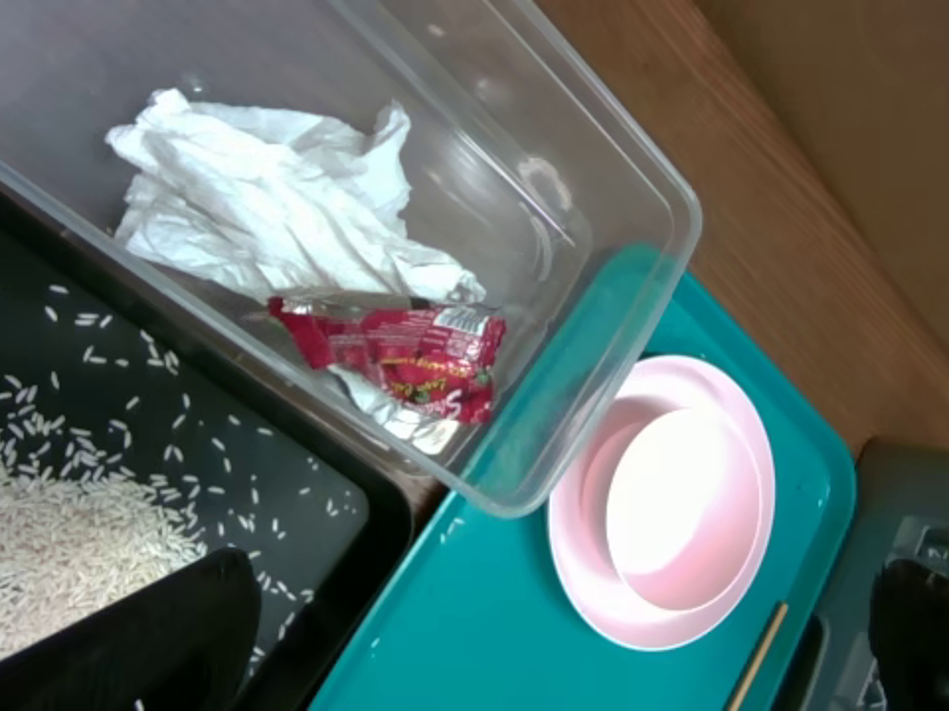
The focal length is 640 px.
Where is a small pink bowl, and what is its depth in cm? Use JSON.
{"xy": [687, 494], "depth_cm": 43.8}
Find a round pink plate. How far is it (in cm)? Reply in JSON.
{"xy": [673, 384], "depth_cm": 42.5}
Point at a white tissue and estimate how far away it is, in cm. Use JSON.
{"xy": [269, 190], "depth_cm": 27.0}
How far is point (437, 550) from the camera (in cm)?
35.0
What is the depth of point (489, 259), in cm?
37.1
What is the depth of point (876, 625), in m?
0.094
